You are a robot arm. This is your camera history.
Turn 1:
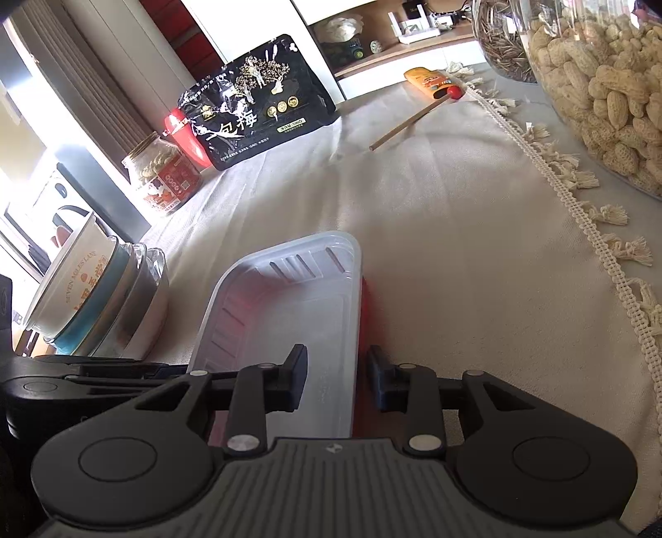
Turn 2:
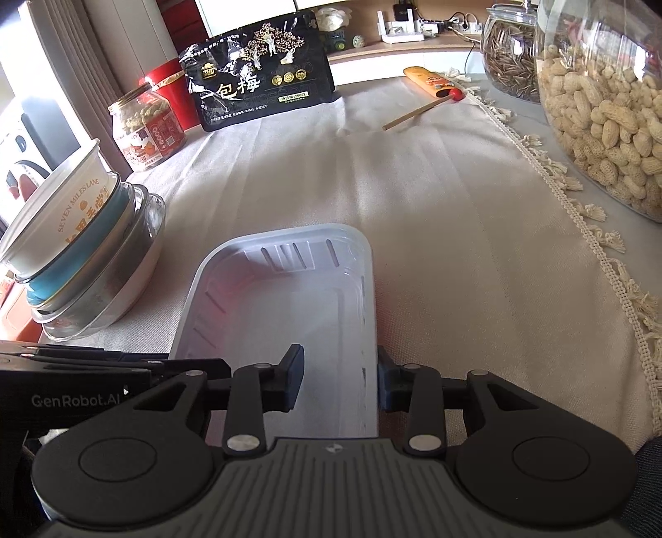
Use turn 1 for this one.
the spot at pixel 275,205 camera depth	33.4 cm.
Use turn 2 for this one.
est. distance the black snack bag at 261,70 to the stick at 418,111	25.7 cm.
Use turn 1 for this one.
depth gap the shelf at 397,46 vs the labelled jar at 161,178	83.6 cm.
